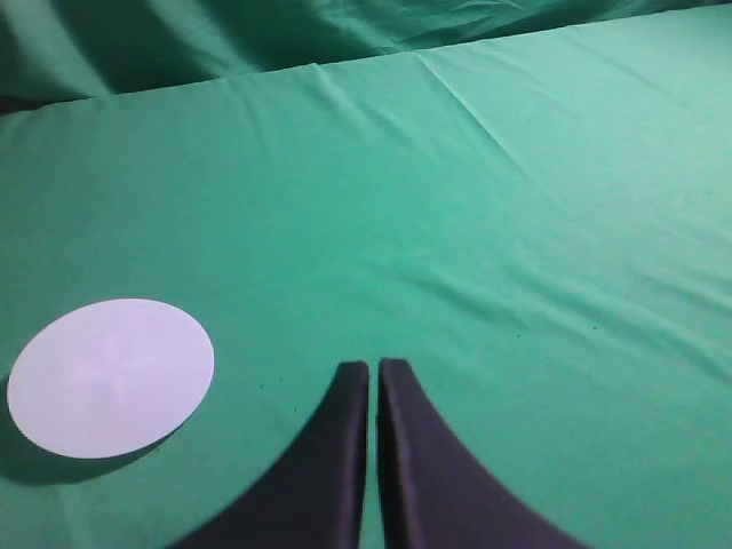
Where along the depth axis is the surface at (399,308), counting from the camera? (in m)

Its depth is about 0.405 m.

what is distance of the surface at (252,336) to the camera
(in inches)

15.3 in.

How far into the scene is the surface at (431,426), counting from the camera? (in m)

Maybe 0.090 m.

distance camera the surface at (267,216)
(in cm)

Its depth is about 48.6 cm.

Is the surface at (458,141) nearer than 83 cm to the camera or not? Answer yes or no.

Yes.

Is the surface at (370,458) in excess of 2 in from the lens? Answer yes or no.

Yes.

